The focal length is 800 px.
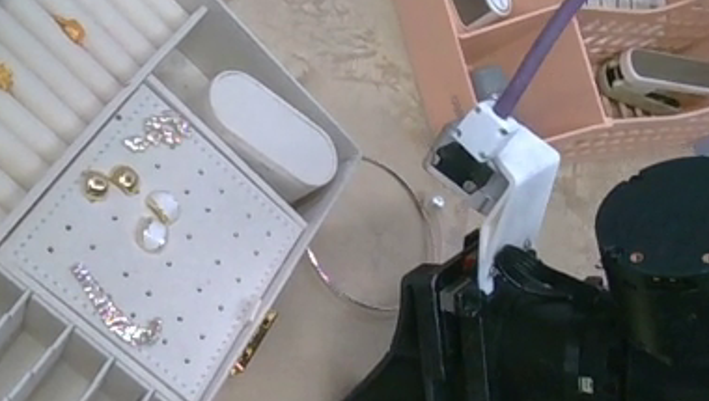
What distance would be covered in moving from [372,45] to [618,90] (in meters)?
0.257

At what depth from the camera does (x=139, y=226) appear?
0.317 meters

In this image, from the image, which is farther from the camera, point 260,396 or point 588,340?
point 260,396

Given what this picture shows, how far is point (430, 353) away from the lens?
36.2cm

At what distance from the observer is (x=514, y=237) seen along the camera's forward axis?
0.374 metres

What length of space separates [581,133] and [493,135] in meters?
0.216

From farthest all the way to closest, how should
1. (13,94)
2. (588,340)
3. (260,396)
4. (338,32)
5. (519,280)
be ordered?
(338,32) > (260,396) > (519,280) > (588,340) > (13,94)

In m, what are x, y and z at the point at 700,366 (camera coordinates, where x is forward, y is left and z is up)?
(0.307, -0.129, -0.063)

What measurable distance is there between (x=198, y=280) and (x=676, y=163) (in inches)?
7.28

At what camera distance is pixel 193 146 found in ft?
1.136

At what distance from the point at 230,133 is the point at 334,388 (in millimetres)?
173

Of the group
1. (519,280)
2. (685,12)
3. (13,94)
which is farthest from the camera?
(685,12)

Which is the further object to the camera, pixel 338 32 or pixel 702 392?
pixel 338 32

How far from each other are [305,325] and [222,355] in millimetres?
134

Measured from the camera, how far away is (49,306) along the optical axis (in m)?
0.281

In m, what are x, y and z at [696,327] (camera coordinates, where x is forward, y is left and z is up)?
(0.288, -0.119, -0.045)

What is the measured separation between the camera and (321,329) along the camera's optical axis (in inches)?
18.02

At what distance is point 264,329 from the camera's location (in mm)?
424

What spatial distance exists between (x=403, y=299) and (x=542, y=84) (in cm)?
26.0

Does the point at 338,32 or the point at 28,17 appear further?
the point at 338,32

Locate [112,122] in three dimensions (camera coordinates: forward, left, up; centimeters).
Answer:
(32.7, 9.9, 3.2)

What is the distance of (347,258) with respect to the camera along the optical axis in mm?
486

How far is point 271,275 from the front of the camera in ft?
1.146
